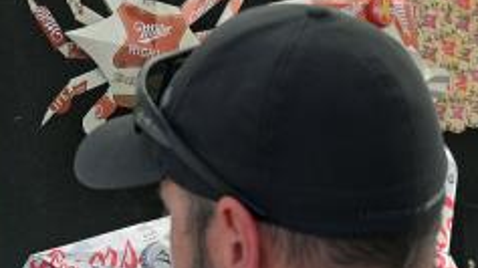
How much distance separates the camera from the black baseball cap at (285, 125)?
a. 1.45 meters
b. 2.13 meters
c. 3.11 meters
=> a
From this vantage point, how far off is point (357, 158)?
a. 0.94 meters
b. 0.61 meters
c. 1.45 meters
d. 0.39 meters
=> c
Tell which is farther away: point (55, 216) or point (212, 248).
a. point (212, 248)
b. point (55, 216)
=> b
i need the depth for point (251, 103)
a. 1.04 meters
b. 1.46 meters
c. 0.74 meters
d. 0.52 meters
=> b
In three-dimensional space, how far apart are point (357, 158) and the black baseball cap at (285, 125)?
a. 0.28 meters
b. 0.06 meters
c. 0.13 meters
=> b
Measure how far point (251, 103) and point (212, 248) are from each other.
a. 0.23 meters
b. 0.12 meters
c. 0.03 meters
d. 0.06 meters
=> b
